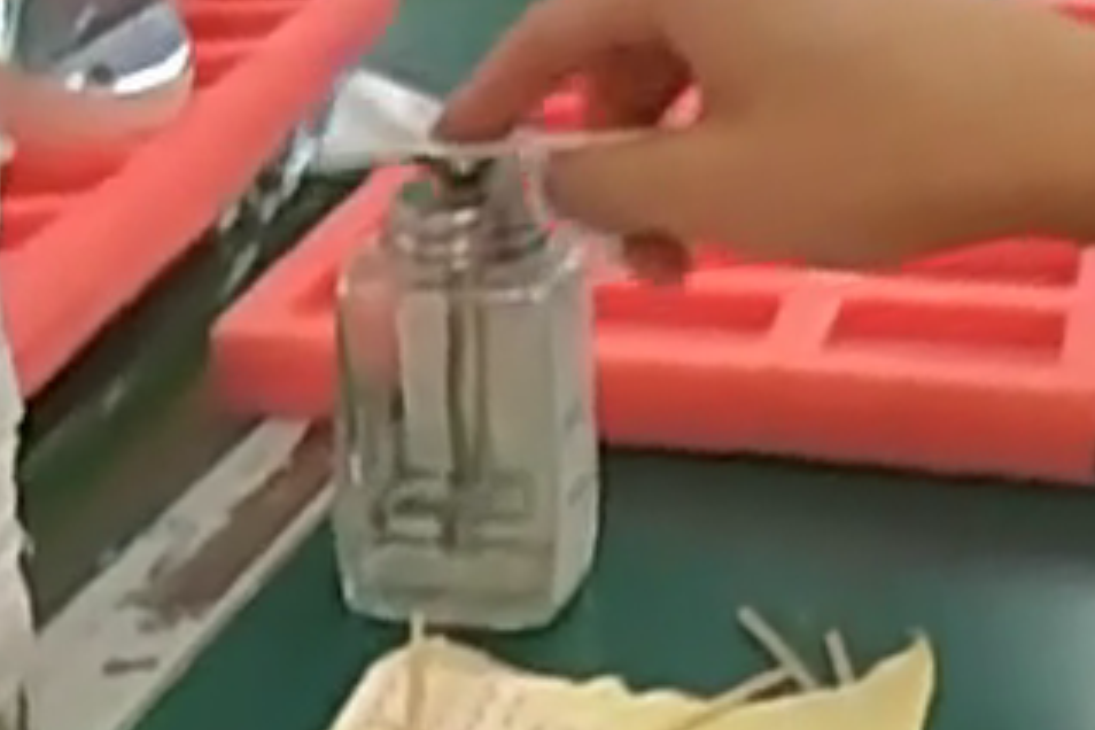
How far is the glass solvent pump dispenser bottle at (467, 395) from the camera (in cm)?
60.3
